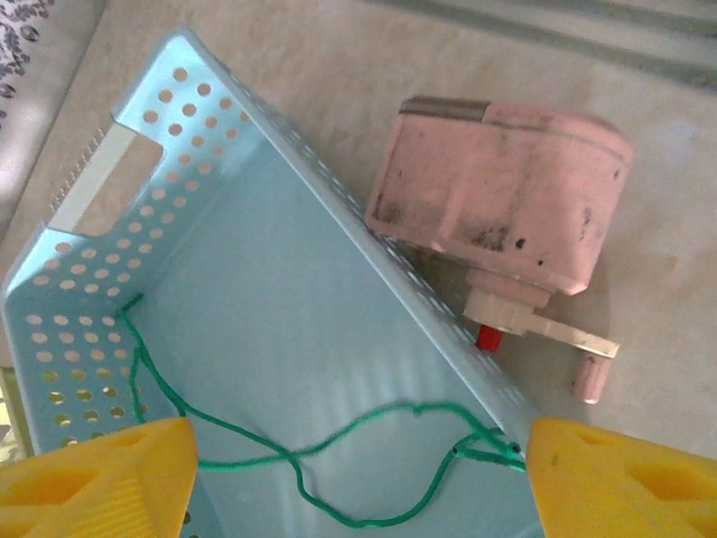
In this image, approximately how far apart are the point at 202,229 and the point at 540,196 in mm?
235

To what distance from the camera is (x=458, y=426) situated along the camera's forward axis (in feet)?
0.66

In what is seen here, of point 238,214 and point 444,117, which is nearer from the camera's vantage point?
point 444,117

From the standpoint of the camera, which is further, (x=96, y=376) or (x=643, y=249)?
(x=96, y=376)

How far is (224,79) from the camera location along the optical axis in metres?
0.19

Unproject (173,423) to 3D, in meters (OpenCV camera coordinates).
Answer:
(-0.036, 0.029, 0.084)

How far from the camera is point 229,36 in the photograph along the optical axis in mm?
332

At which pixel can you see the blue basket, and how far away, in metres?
(224, 157), 0.287 metres

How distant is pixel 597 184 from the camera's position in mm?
149

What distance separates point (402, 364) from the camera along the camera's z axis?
0.22 metres

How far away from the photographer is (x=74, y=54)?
449 millimetres

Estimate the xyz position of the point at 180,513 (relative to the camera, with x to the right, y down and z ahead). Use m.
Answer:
(-0.036, 0.048, 0.088)

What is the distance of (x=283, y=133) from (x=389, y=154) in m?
0.05

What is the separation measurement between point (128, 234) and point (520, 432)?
10.62 inches

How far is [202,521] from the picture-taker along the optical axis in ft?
0.83

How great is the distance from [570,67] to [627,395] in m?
0.15

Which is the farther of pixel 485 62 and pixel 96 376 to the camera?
pixel 96 376

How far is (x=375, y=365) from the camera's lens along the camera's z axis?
226 mm
